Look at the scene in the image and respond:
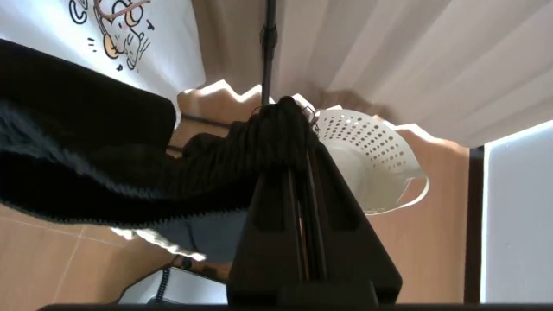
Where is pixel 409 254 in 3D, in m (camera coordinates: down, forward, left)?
(0.462, 1.329, -0.636)

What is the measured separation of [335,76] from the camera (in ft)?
3.581

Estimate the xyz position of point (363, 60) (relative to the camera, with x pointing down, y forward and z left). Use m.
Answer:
(-0.351, 1.020, -0.321)

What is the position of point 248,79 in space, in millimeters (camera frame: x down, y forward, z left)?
(-355, 1304, 121)

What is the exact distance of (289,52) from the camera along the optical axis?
1.013m

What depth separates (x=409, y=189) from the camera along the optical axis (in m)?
1.100

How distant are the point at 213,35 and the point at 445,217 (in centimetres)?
135.9

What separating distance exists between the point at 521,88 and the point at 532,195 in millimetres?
427

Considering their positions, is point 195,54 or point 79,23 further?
point 195,54

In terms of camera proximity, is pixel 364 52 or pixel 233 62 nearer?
pixel 364 52

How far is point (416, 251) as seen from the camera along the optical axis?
1338 mm

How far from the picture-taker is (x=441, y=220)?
4.586 feet

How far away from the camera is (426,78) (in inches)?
39.76

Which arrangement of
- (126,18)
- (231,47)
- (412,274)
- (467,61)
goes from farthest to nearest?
(412,274) > (231,47) > (467,61) > (126,18)

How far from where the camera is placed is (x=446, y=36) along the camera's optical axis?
0.794 meters

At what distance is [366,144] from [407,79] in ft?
1.188

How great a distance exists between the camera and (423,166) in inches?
58.01

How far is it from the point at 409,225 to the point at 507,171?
1.551 feet

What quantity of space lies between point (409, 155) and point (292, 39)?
24.89 inches

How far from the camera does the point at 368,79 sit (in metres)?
1.123

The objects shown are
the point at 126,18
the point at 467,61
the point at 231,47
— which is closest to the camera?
the point at 126,18

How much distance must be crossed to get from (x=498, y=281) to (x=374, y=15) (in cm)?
114.1

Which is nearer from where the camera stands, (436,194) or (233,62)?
(233,62)
